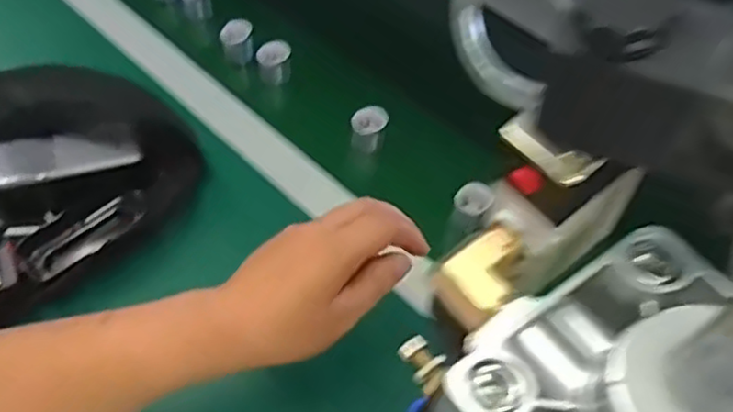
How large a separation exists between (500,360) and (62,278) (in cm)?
45.6

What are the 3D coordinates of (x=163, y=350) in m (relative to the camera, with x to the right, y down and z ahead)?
(-0.117, 0.084, 0.375)

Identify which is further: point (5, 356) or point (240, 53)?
point (240, 53)

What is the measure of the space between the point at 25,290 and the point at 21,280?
11 mm

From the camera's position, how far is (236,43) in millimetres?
704

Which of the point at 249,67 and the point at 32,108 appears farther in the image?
the point at 249,67

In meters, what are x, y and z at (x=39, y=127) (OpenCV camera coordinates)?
(-0.290, -0.070, 0.572)

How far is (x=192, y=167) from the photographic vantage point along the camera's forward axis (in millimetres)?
594

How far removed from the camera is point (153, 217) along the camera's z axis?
55.9cm

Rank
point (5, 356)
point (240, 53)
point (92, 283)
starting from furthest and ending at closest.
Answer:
point (240, 53), point (92, 283), point (5, 356)

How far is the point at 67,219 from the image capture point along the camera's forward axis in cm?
56.3

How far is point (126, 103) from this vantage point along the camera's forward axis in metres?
0.576

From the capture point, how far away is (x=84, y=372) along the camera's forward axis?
35.5 cm

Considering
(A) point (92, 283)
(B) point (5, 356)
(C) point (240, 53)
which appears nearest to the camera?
(B) point (5, 356)

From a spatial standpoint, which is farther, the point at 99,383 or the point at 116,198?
the point at 116,198

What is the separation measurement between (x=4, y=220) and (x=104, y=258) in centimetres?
9.9

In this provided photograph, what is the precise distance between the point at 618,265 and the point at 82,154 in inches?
20.16

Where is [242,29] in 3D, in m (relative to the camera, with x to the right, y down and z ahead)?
(-0.130, -0.183, 0.696)

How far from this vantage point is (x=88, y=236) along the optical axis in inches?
22.50

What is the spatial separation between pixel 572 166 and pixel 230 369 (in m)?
0.288

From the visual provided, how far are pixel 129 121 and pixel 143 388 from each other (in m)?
0.282

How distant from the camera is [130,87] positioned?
22.71 inches

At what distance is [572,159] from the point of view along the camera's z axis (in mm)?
155
